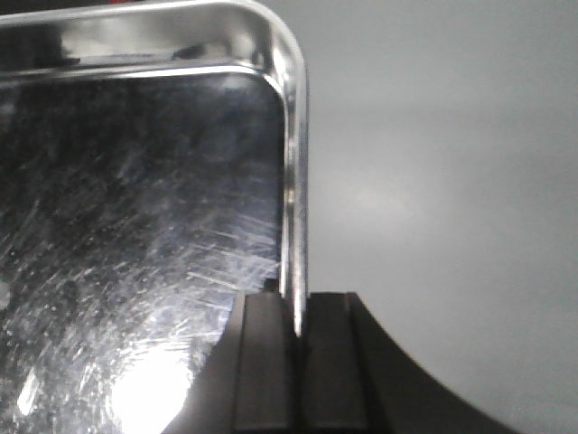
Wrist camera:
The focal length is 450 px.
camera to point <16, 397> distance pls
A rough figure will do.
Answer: 6 in
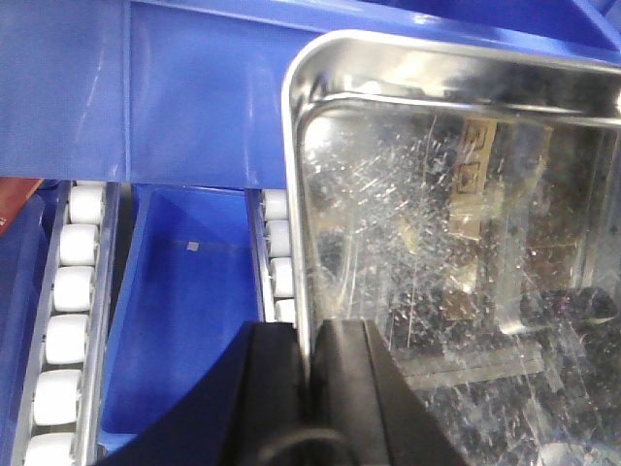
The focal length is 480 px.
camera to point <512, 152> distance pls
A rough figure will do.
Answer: 9 in
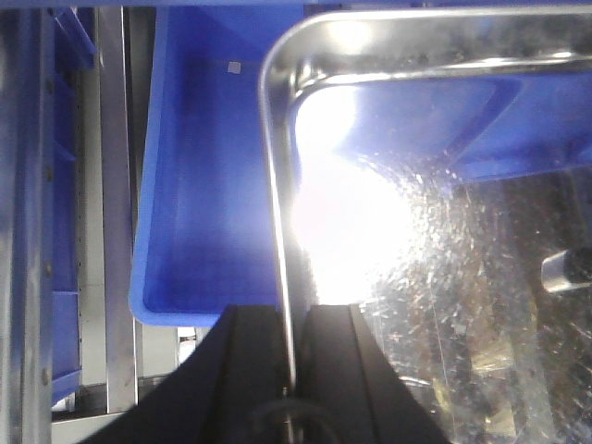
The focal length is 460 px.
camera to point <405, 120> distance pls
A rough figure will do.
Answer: 7 in
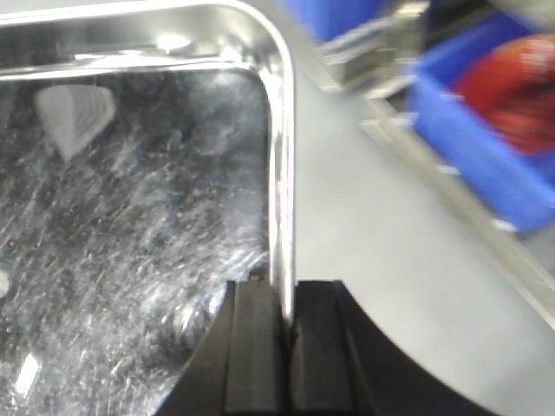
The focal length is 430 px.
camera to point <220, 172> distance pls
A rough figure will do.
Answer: 7 in
